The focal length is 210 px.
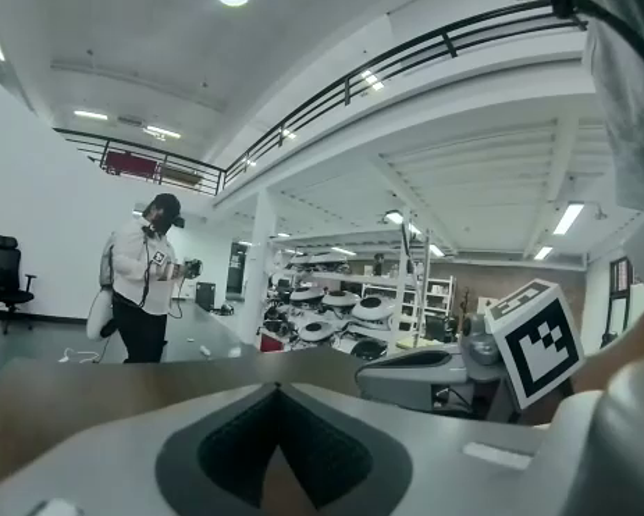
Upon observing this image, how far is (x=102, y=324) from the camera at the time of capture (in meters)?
0.84

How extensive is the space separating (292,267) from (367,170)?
1.59 meters

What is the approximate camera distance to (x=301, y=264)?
2.34 metres

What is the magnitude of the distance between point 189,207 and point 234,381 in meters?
4.82

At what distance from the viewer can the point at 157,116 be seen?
4.74 meters

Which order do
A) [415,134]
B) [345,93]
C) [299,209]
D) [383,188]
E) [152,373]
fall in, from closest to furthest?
[152,373] < [415,134] < [345,93] < [383,188] < [299,209]

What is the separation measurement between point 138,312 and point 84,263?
2299 millimetres

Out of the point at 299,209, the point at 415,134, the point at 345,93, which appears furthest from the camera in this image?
the point at 299,209

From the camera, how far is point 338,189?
338.9cm

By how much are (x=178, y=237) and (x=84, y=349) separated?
4083 mm

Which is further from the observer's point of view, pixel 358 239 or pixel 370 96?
pixel 358 239

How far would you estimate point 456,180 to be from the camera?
2.60m

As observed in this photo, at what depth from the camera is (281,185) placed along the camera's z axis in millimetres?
2900

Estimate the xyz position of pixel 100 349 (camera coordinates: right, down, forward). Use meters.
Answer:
(-2.274, 0.925, 1.313)

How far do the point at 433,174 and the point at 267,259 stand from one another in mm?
2450

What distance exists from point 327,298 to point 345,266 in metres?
0.40

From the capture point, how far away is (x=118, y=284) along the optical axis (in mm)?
836

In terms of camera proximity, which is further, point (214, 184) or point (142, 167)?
point (214, 184)

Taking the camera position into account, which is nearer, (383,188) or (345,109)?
(345,109)

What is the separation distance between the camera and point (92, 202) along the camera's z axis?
72.67 inches

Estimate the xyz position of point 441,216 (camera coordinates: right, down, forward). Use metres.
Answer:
(2.250, -0.802, 3.856)

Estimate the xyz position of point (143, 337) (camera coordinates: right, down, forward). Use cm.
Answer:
(-104.2, 45.9, 90.9)

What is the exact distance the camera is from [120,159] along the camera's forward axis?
3.06m
